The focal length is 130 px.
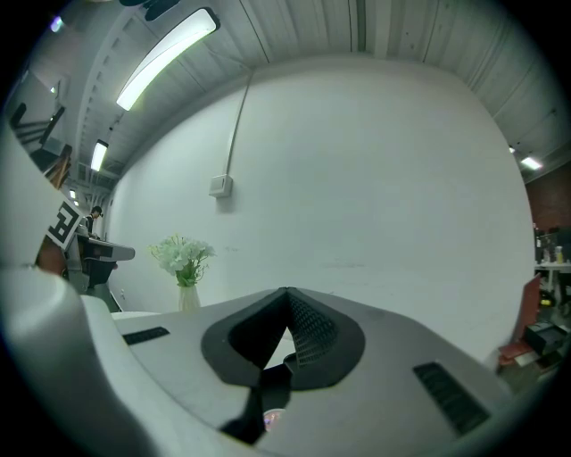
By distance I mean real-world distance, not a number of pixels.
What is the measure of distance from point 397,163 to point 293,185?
39.8 centimetres

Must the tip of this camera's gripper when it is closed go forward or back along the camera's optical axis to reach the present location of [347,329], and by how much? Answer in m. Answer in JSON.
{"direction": "back", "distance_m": 0.053}

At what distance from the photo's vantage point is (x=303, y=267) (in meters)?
0.426

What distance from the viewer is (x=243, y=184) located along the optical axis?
1.793ft

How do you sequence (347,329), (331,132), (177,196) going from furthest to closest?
(177,196) > (331,132) > (347,329)

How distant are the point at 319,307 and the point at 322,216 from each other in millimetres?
382

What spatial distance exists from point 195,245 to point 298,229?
0.309m

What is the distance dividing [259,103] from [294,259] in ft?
2.895

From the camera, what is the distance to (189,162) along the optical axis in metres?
0.708

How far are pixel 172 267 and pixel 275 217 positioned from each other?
0.344 m

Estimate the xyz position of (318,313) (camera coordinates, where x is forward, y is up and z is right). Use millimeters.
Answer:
(70, -52, 19)

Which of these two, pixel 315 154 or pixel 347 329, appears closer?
pixel 347 329

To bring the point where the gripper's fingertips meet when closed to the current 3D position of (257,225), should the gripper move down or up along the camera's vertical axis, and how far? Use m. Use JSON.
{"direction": "up", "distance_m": 0.053}

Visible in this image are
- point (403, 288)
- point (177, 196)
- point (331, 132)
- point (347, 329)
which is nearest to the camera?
point (347, 329)

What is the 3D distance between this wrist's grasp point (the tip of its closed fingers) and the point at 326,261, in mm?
337

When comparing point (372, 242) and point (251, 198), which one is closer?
point (372, 242)

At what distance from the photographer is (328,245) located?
0.416m

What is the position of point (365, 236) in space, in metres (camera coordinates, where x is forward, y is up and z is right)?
(0.389, -0.034, 0.246)

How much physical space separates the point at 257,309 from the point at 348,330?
0.172 ft

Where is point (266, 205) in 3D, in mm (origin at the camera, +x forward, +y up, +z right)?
(499, 74, -77)

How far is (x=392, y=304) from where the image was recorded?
32.8 cm

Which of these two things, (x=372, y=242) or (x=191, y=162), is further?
(x=191, y=162)

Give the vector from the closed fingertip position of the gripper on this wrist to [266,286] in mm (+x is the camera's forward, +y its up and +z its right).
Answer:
(343, -165, -65)

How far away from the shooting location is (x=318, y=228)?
43.3cm

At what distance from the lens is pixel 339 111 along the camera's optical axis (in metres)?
0.484

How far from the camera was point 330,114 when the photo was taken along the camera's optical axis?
19.40 inches

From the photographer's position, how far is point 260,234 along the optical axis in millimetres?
487
